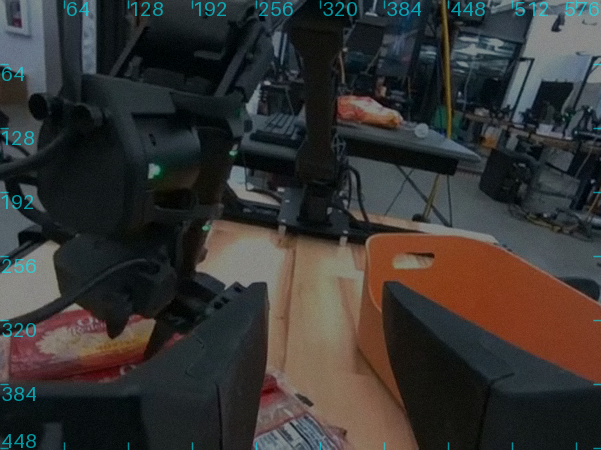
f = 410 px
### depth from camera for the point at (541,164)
Around 4.131 m

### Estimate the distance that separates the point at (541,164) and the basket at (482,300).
Around 4.319 m

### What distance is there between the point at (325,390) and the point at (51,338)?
Around 0.251 m

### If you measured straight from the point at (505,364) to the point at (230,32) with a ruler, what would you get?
Around 0.236 m

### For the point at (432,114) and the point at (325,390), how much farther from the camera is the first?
Around 0.974 m

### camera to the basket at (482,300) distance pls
Around 0.493 m

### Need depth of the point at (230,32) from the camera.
Around 0.241 m

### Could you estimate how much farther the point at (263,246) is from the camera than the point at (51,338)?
Around 0.281 m

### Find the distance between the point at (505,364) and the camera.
Around 0.063 m

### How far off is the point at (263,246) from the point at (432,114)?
Around 0.958 m

